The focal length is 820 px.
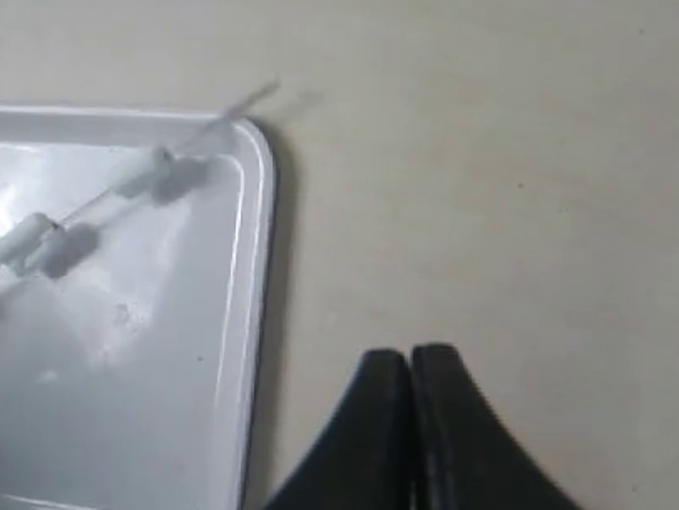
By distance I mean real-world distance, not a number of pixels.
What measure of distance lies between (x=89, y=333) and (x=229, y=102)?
0.121 m

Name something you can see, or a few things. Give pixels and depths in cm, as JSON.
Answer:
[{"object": "tray", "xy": [121, 457], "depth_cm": 37.4}]

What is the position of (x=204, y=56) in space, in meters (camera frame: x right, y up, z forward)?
(-0.062, 0.091, 0.378)

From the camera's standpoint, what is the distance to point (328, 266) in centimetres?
35.0

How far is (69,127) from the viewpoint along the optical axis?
397 mm

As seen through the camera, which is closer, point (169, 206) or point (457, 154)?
point (457, 154)

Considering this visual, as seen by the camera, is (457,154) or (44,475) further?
(44,475)

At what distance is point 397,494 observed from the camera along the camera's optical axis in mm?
87

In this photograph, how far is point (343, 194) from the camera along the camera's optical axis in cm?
35.0

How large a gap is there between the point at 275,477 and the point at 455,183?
0.142 meters

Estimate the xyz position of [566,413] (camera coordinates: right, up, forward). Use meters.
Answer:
(0.085, -0.060, 0.312)

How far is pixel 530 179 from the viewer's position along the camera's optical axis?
32.3cm

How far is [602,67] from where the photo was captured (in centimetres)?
31.6

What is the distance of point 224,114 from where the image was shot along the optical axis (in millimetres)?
370

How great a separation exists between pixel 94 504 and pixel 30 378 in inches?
2.49

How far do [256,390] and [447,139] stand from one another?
0.132 metres

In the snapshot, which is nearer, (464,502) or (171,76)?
(464,502)

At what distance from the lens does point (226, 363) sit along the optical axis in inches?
14.20
